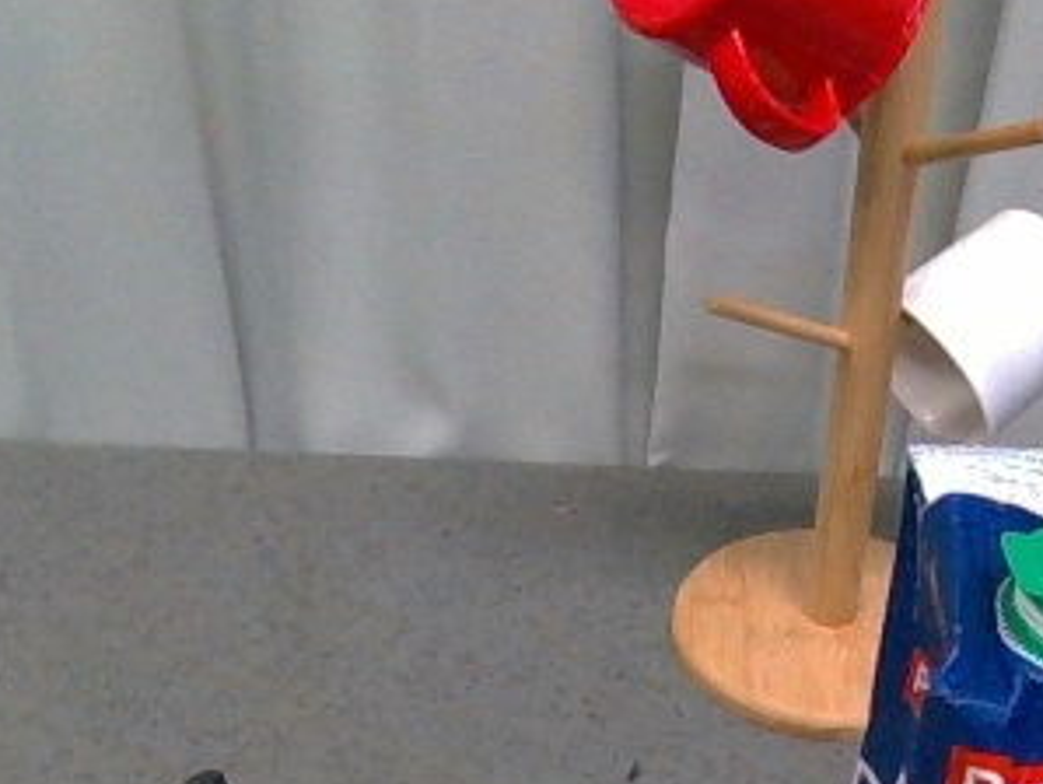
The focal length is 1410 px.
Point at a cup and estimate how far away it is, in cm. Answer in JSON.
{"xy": [1006, 313], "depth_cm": 50.4}
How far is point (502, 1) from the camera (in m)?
0.576
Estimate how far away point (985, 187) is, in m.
0.608
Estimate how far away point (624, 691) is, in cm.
55.3
